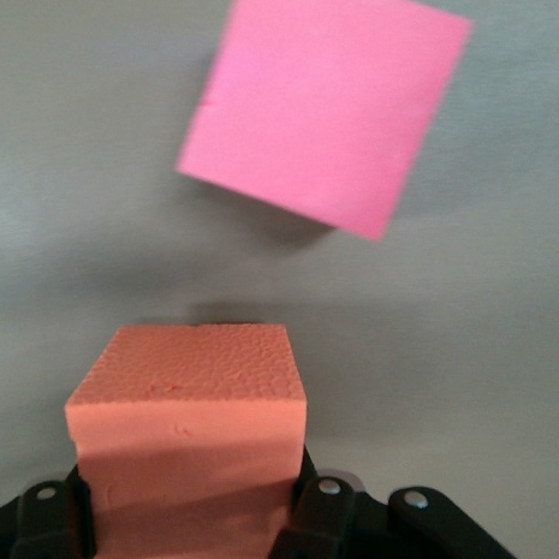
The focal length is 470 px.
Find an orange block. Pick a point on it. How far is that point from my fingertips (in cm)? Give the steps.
Where the fingertips would meet: at (200, 441), depth ≈ 16.4 cm
Orange block: at (186, 415), depth ≈ 11.1 cm
Ahead = object depth - fingertip depth = 11.1 - 16.4 = -5.3 cm
Right of the fingertips ≈ 0.0 cm
Down from the fingertips ≈ -2.6 cm
Distance = √(ahead² + right² + down²) = √((-5.3)² + 0.0² + (-2.6)²) = 5.9 cm
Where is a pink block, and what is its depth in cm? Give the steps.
Location: (331, 75)
Edge pixels: (216, 58), (425, 131)
Span in pixels = √((425 - 216)² + (131 - 58)²) = 221 px
True span ≈ 5.8 cm
Depth = focal length × true span / span in pixels = 470 × 5.8 / 221 = 12.3 cm
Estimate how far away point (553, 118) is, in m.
0.172
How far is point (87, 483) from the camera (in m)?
0.122
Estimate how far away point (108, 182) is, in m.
0.191
